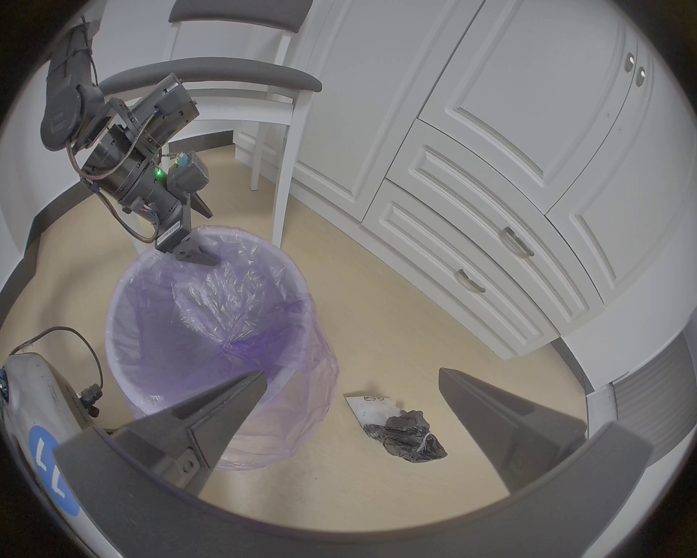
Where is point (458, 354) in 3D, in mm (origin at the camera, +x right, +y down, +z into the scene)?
(366, 248, 548)

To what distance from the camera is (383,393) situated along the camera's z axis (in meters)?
0.399

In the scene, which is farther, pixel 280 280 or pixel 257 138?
pixel 257 138

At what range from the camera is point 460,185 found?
0.398 meters

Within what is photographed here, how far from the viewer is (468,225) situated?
441mm

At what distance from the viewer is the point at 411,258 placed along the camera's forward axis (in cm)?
60.1

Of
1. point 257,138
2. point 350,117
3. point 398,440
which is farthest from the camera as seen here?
point 257,138

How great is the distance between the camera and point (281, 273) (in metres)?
0.226

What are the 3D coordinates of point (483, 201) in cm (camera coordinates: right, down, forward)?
(33.8, -19.4, 38.8)

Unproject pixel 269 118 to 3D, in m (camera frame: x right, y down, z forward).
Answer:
(-0.133, -0.271, 0.242)

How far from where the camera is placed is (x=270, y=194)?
2.293 ft

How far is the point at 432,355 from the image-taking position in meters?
0.513

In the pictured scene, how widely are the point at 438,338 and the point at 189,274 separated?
649 millimetres

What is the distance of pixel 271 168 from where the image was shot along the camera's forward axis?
70.5 centimetres

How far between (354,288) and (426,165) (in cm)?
39.7

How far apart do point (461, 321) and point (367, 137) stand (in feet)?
2.250

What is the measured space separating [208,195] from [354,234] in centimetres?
58.3

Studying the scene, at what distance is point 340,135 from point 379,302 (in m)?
0.525

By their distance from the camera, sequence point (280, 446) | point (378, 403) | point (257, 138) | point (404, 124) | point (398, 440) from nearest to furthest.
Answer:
point (280, 446) < point (398, 440) < point (378, 403) < point (404, 124) < point (257, 138)

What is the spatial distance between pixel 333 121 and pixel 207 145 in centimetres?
81.8

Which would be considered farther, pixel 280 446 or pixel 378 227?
pixel 378 227

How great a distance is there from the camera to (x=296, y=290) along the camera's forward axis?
0.684 ft

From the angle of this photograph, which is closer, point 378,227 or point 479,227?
point 479,227
